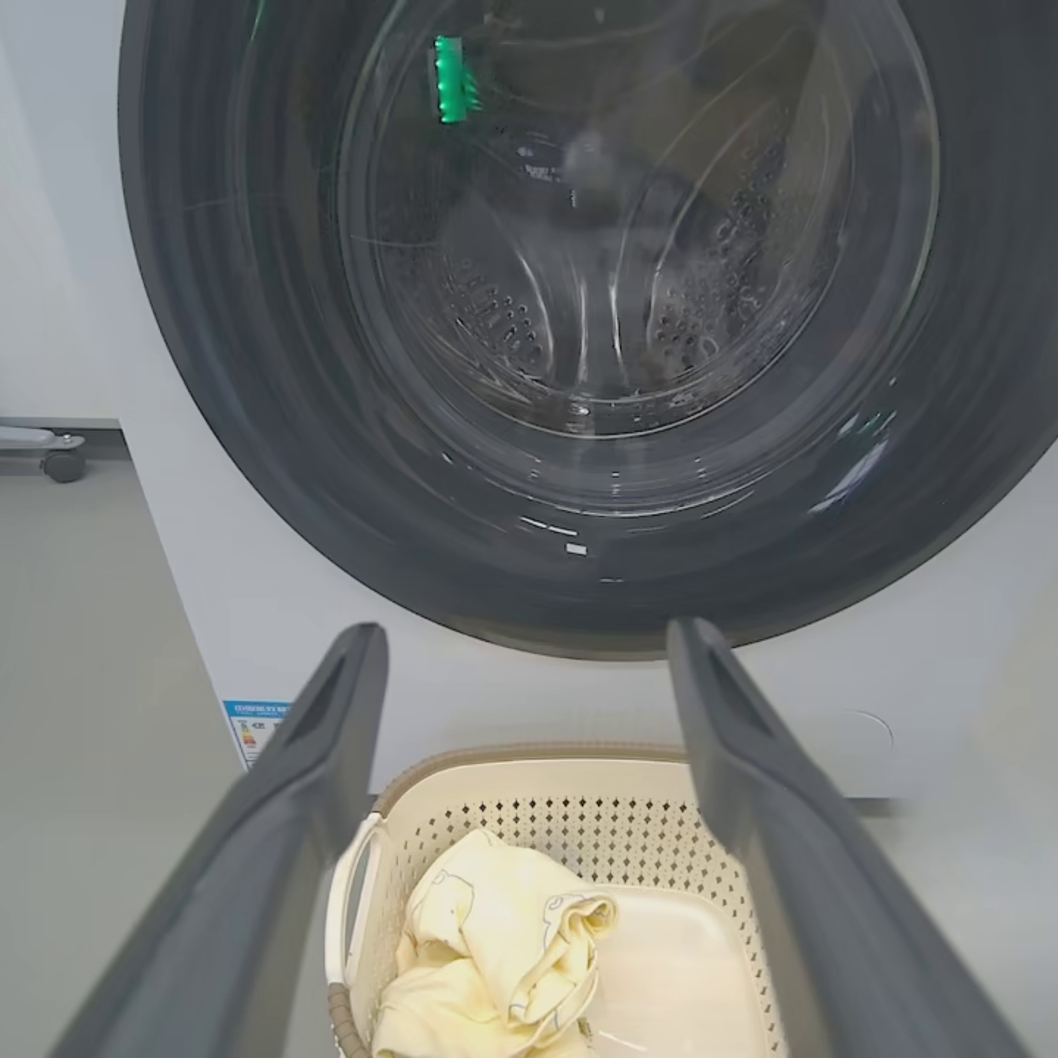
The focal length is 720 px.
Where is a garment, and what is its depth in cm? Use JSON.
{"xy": [490, 994], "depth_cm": 42.1}
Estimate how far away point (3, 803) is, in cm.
65.7
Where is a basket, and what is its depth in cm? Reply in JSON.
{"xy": [588, 803], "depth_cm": 53.8}
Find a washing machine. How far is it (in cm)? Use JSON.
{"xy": [607, 299], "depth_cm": 44.0}
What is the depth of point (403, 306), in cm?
42.1
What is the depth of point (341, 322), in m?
0.405
